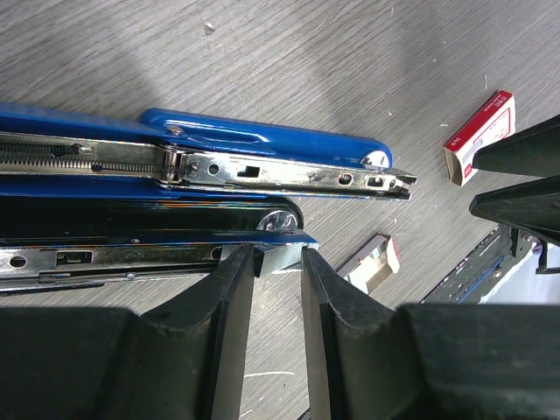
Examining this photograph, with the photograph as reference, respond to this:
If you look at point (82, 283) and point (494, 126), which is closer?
point (82, 283)

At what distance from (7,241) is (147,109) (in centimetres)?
6.5

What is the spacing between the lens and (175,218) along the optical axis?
14.5 centimetres

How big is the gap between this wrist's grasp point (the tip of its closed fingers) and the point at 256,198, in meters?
0.030

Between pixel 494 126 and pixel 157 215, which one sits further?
pixel 494 126

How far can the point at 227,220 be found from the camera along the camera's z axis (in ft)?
0.524

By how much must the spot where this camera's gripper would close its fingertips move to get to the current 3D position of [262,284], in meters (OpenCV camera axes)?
(-0.009, 0.028, 0.060)

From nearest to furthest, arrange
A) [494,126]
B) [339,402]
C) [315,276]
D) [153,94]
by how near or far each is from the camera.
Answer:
[339,402] → [315,276] → [153,94] → [494,126]

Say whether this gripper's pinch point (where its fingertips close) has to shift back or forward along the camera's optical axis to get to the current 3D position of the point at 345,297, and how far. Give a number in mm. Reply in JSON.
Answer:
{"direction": "back", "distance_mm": 63}

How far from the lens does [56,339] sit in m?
0.032

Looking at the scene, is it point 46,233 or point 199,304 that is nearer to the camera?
point 199,304

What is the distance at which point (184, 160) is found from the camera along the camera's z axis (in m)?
0.124

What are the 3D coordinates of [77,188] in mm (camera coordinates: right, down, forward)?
(-66, -7, 110)

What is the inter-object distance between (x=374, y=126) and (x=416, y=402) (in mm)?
191

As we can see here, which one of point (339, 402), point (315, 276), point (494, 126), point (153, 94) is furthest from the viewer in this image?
point (494, 126)

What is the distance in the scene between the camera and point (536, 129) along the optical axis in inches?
6.92

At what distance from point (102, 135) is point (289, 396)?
10.06 inches

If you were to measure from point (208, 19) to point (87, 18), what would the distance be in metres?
0.043

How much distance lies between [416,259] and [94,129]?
0.897 ft

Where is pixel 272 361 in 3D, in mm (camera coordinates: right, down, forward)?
(-5, 110, 248)

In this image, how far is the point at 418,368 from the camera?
33 mm

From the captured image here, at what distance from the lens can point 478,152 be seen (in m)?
0.197

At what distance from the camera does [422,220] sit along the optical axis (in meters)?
0.281

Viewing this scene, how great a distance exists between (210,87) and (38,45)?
2.35 inches

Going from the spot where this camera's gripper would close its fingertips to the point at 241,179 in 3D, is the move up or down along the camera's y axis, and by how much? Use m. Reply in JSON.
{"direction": "up", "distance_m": 0.030}

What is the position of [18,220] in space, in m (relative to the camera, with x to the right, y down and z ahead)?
(-0.086, 0.003, 0.111)

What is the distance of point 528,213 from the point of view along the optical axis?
17.1 cm
